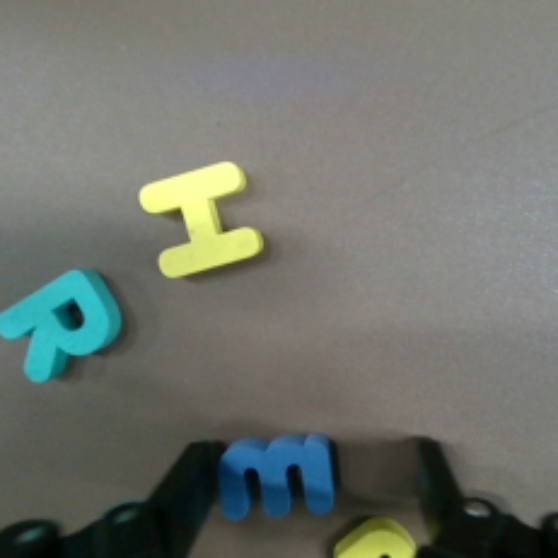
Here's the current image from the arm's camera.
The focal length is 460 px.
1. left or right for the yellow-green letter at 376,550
right
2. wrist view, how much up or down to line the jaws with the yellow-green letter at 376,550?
down by 22 millimeters
